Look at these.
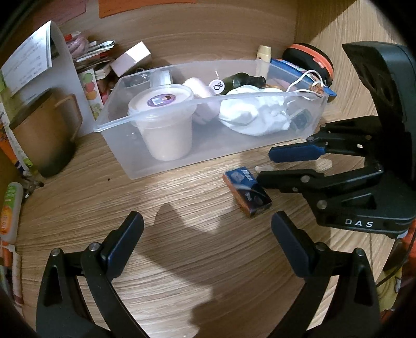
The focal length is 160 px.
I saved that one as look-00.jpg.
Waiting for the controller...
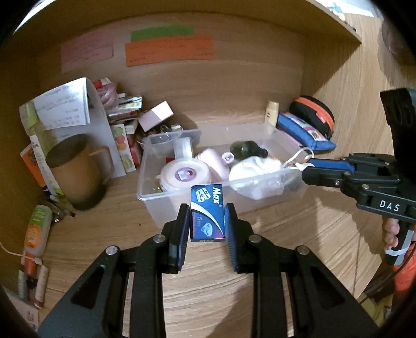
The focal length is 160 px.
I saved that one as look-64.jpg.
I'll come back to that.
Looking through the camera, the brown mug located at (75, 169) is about 18.3 cm away.
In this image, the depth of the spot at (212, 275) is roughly 16.0 cm.
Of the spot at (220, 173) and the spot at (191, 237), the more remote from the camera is the spot at (220, 173).
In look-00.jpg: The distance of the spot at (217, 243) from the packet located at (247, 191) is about 5.3 cm.
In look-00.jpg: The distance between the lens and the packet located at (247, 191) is 14.0 cm.
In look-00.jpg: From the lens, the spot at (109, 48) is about 15.6 cm away.
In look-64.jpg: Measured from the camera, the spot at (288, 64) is 37.1 cm away.
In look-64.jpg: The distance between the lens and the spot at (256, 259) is 6.7 cm.
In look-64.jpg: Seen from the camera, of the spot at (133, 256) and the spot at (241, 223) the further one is the spot at (241, 223).
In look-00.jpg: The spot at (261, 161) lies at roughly 17.6 cm from the camera.
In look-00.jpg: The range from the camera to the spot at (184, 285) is 9.4 cm.
